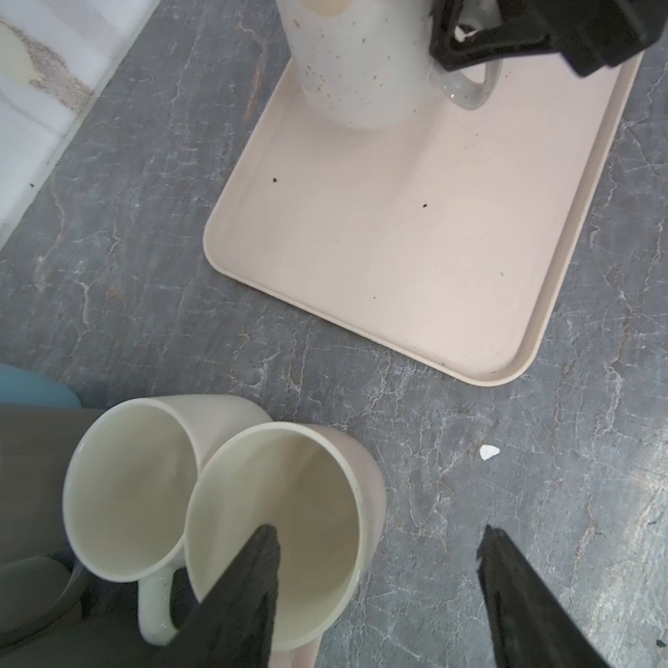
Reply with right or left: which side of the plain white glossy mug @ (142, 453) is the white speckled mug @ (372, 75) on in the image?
right
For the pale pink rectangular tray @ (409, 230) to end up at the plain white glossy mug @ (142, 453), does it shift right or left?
left
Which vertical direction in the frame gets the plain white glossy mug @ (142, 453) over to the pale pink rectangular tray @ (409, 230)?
up
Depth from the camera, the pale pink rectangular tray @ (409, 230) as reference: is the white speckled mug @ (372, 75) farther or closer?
closer
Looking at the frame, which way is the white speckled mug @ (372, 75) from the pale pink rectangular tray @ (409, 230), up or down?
up
